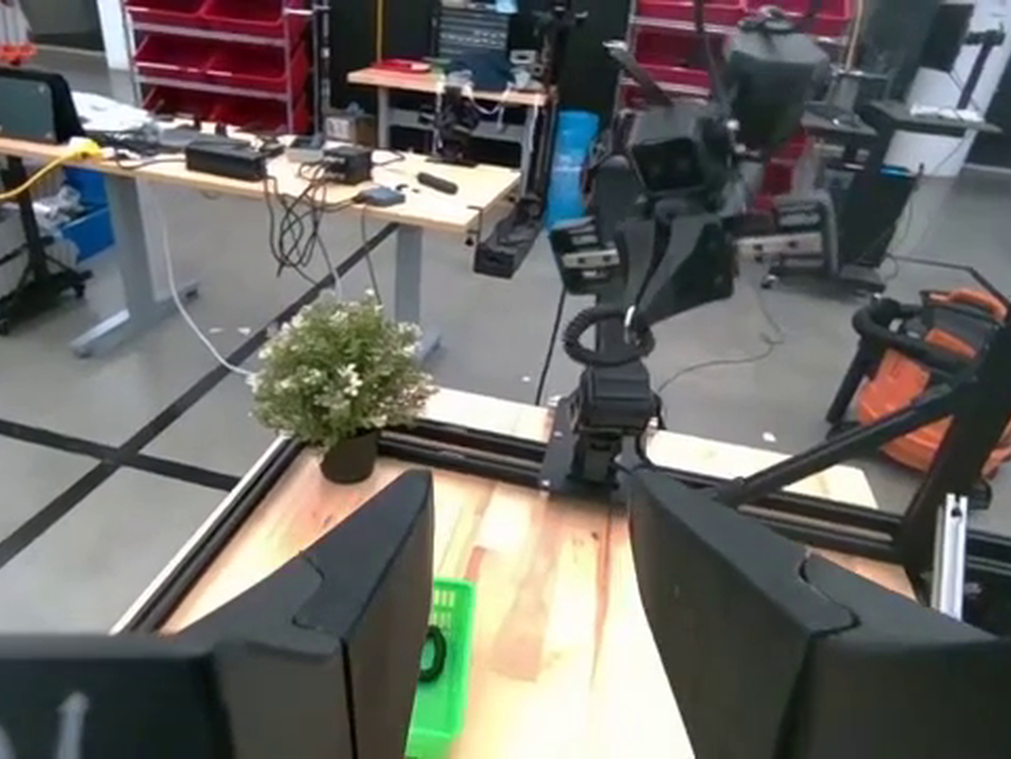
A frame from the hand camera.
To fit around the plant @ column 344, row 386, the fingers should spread 18 centimetres.
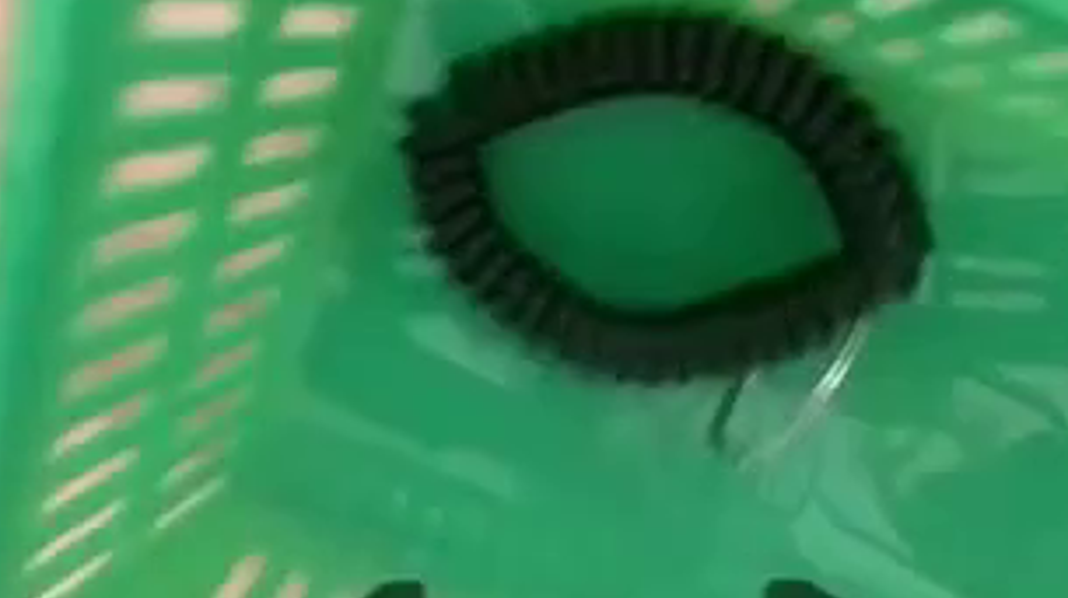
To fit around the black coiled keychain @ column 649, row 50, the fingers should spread 5 centimetres.
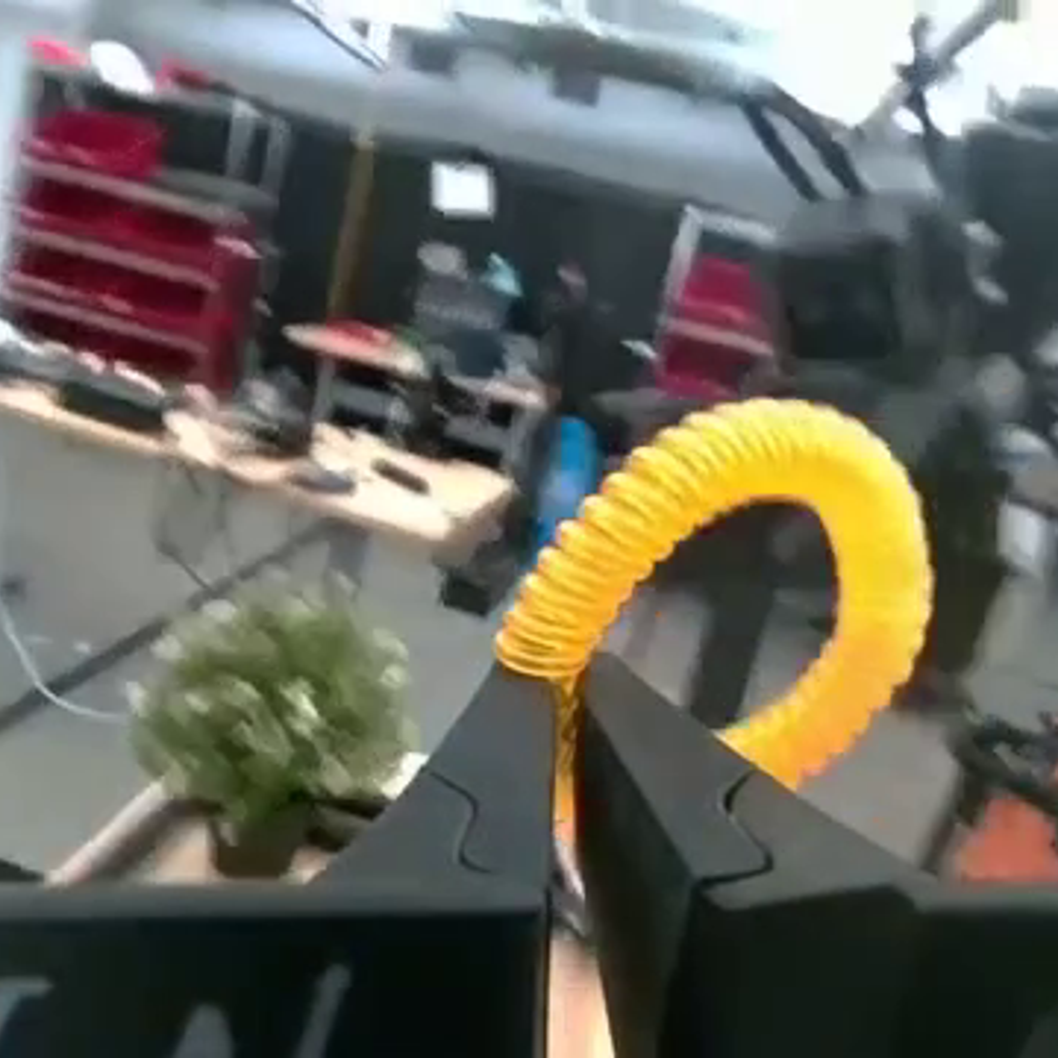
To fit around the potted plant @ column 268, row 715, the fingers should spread 17 centimetres.
